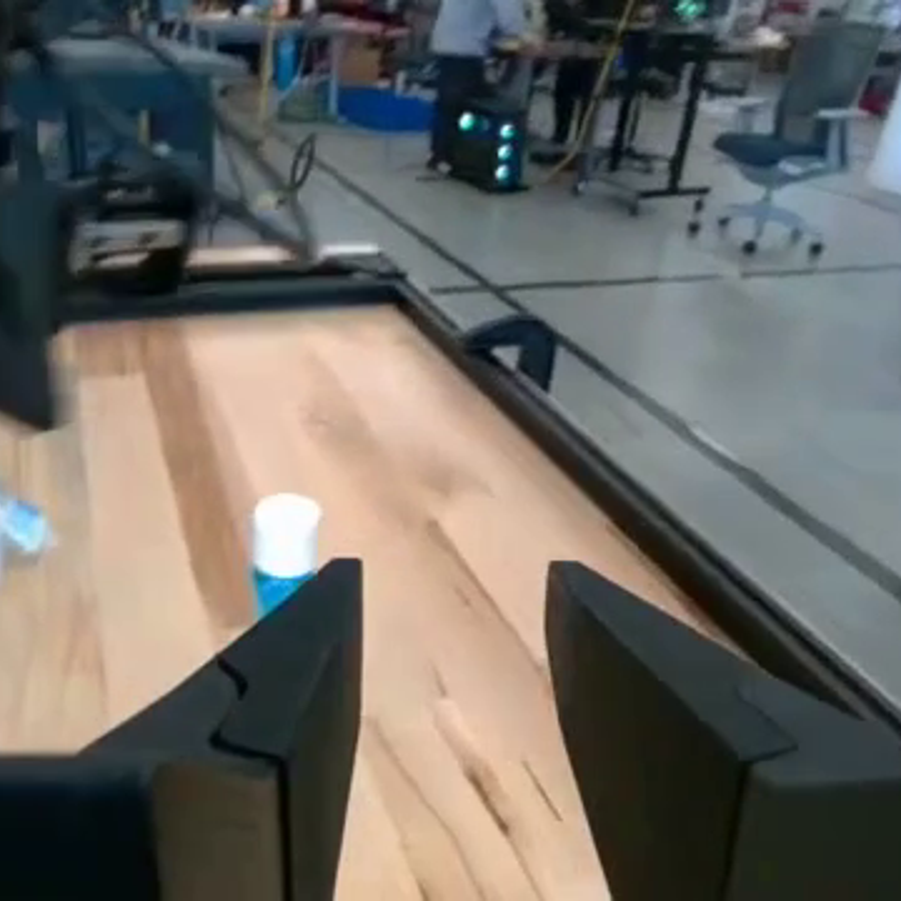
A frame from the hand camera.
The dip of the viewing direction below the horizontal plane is 29 deg.
